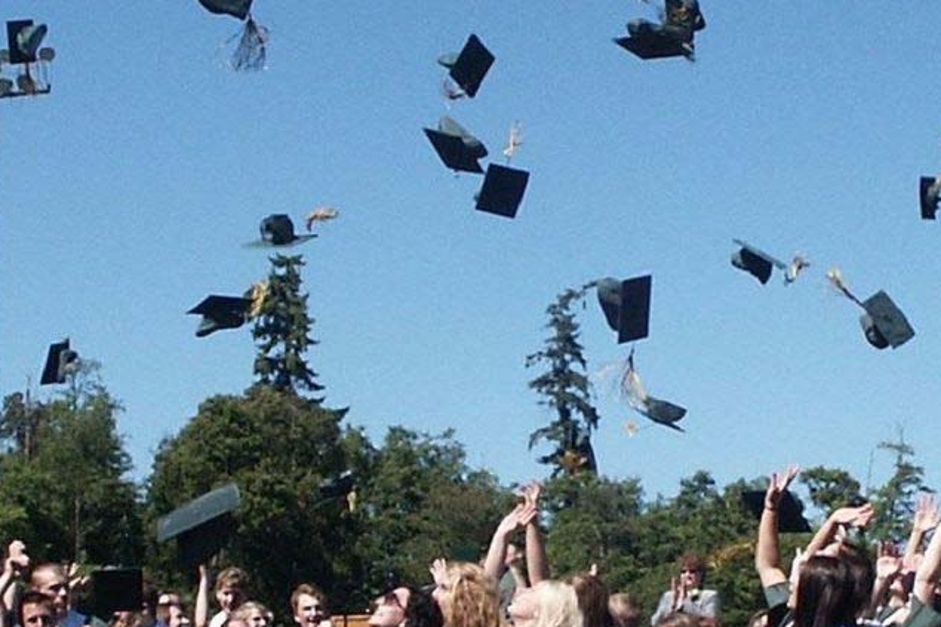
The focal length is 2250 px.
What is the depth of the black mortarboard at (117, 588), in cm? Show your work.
Endpoints: (90, 592), (143, 592)
Physical span ≈ 25.7 cm
Span in pixels = 143 − 90 = 53 px
Depth = focal length × physical span / span in pixels = 2250 × 25.7 / 53 = 1091.0 cm
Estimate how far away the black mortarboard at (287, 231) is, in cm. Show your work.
Endpoints: (258, 233), (314, 233)
Physical span ≈ 35.1 cm
Span in pixels = 314 − 258 = 56 px
Depth = focal length × physical span / span in pixels = 2250 × 35.1 / 56 = 1410.3 cm
